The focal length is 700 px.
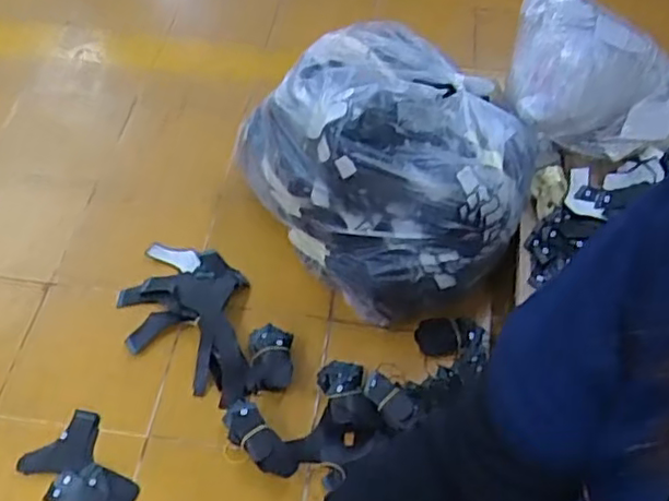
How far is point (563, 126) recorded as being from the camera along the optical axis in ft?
3.09

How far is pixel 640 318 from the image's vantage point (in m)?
0.27

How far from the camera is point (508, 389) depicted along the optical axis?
13.69 inches

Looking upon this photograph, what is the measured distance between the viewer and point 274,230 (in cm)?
101.6

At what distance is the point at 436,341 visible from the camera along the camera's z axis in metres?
0.92

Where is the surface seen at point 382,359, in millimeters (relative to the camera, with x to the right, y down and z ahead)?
(63, 144, 920)

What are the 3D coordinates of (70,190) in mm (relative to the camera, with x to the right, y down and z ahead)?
(-427, -97, 1127)

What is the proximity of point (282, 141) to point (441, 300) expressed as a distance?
29.9 cm

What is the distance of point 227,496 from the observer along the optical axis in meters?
0.80

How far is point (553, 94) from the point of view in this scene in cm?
91.6

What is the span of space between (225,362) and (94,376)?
0.17 m

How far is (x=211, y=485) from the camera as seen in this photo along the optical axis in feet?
2.65

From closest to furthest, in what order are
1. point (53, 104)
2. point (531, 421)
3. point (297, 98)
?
point (531, 421), point (297, 98), point (53, 104)

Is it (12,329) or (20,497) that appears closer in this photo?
(20,497)

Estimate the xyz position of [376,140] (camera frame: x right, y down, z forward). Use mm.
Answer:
(50, -131, 825)

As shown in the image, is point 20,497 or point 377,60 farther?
point 377,60

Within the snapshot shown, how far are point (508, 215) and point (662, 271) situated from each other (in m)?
0.57

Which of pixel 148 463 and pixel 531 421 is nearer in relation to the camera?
pixel 531 421

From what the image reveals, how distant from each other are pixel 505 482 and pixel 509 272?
0.60 metres

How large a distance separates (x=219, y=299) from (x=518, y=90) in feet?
1.63

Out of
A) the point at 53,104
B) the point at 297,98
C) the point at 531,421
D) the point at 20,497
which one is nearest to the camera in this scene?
the point at 531,421

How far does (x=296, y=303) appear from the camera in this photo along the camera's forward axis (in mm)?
964

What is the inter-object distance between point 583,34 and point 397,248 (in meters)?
0.39
